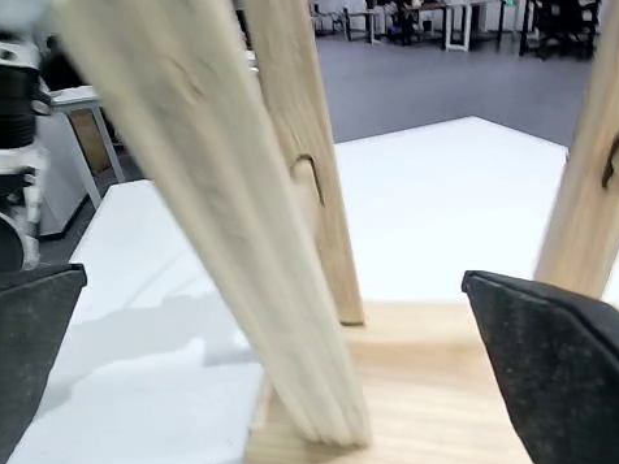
does the camera sit more than 10 cm from point (78, 403) Yes
Would you say point (368, 324) sits under 40 cm away from the camera? Yes
What depth does the camera see point (8, 351) at? Measure in cm. 6.5 cm
Depth estimate for point (480, 304), please. Measure in cm. 9.4 cm
If I'm looking through this camera, how far away is point (43, 462)? Measure in cm. 22.4 cm
Does the camera see point (594, 217) at a greater distance than point (618, 55)? Yes
What's the length of the vector from point (43, 462) to point (594, 217)? Measure in cm. 32.8 cm
